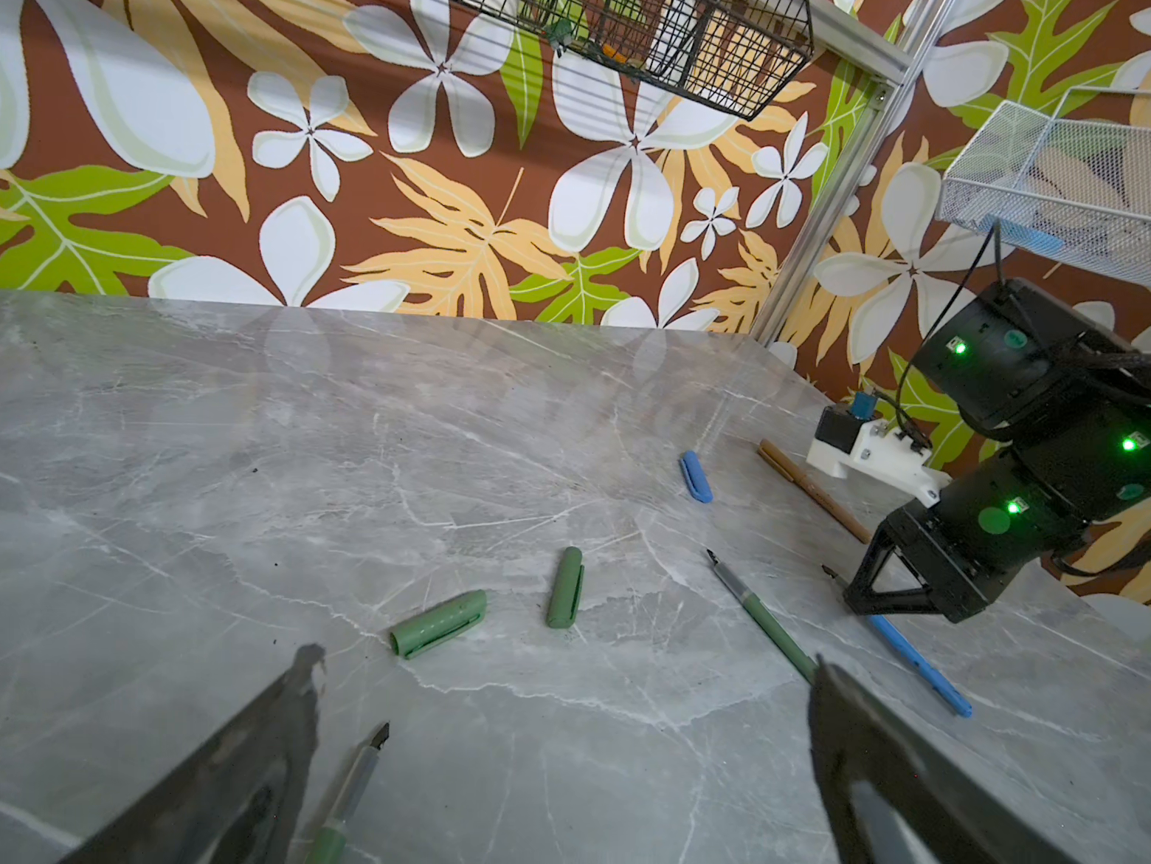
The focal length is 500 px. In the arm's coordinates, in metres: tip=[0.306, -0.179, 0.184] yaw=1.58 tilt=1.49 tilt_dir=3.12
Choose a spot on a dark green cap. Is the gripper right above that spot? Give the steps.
Dark green cap: at (424, 631)
Going straight down, the gripper lands: below the picture
Offset right in the picture: about -0.029 m
Offset up in the picture: about 0.121 m
Picture right, in the arm's axes = (cos(yaw), sin(yaw)) = (cos(1.58), sin(1.58)) = (-0.009, 1.000)
Picture up, in the arm's axes = (-sin(yaw), cos(yaw)) = (-1.000, -0.009)
Move = offset right * picture right + offset up * picture up = -0.029 * (-0.009, 1.000) + 0.121 * (-1.000, -0.009) = (-0.121, -0.030) m
New position = tip + move = (0.306, -0.179) + (-0.121, -0.030) = (0.185, -0.209) m
Length of the move = sqrt((-0.121)^2 + (-0.030)^2) = 0.125 m
Lined up (within 0.02 m)? 0.125 >= 0.02, so no
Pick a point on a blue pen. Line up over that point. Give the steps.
Blue pen: at (882, 625)
Going straight down, the gripper lands: below the picture
Offset right in the picture: about 0.303 m
Offset up in the picture: about 0.187 m
Picture right, in the arm's axes = (cos(yaw), sin(yaw)) = (cos(1.58), sin(1.58)) = (-0.009, 1.000)
Picture up, in the arm's axes = (-sin(yaw), cos(yaw)) = (-1.000, -0.009)
Move = offset right * picture right + offset up * picture up = 0.303 * (-0.009, 1.000) + 0.187 * (-1.000, -0.009) = (-0.190, 0.301) m
New position = tip + move = (0.306, -0.179) + (-0.190, 0.301) = (0.116, 0.122) m
Length of the move = sqrt((-0.190)^2 + 0.301^2) = 0.356 m
Lined up before the move (within 0.02 m)? 0.356 >= 0.02, so no
